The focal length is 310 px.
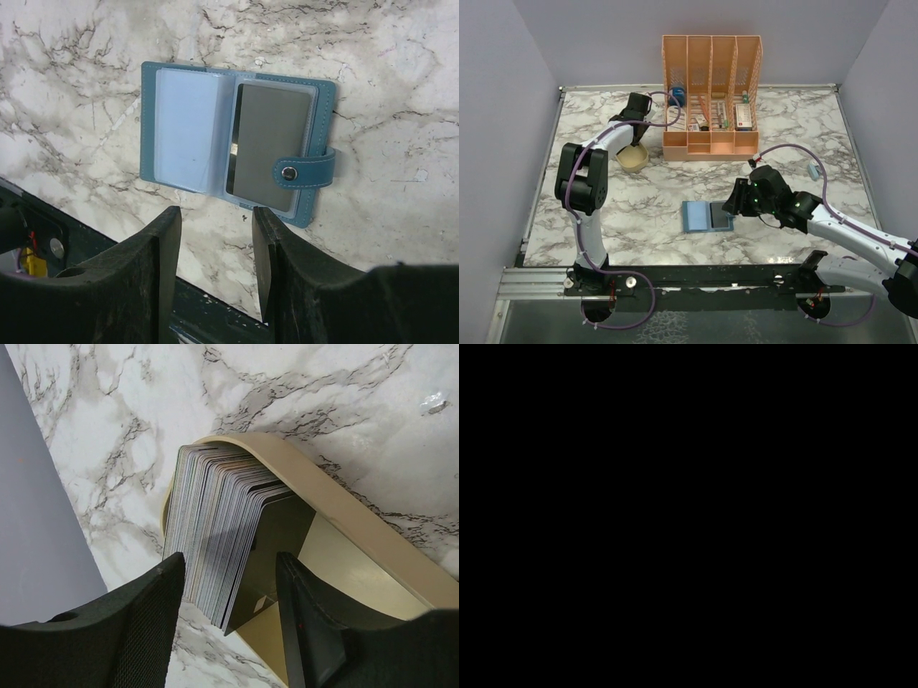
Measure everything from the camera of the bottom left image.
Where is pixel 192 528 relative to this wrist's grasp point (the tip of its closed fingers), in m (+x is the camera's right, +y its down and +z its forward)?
(-0.019, -0.014, 0.009)

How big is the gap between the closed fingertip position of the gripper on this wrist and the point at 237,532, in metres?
0.016

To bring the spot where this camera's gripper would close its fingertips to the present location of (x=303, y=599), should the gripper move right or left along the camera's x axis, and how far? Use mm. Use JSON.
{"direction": "right", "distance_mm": 21}

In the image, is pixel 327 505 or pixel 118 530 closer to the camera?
pixel 327 505

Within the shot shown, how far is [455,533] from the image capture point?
0.452 feet

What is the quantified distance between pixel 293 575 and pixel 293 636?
0.021 meters

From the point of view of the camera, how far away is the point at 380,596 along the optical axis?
16.5 cm

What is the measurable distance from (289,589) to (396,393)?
0.102m

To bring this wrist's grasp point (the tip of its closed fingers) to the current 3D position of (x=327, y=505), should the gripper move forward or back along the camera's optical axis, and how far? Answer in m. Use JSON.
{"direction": "back", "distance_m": 0.021}

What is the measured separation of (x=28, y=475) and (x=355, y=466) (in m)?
0.363

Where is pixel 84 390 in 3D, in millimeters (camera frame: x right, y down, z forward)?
(-126, -110, 277)

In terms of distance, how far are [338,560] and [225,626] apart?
0.240ft

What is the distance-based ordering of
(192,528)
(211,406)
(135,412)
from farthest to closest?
(135,412), (211,406), (192,528)

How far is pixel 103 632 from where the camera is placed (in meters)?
0.062

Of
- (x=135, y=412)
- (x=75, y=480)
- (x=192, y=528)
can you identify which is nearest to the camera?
(x=192, y=528)

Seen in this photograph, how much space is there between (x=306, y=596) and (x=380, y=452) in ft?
0.311

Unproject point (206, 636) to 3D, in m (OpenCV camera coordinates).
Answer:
(-0.021, 0.108, 0.280)

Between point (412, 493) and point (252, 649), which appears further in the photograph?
point (252, 649)

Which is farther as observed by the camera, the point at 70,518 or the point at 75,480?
the point at 70,518

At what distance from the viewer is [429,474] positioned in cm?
13.7

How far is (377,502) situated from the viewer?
0.155 metres

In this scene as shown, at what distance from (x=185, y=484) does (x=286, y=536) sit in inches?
2.24

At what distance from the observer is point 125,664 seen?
0.238 ft

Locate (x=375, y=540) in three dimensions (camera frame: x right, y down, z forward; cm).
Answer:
(6.1, 1.0, 12.6)

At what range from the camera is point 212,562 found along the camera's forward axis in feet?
0.512

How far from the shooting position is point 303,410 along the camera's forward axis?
16.5 centimetres

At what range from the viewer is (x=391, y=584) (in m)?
0.159
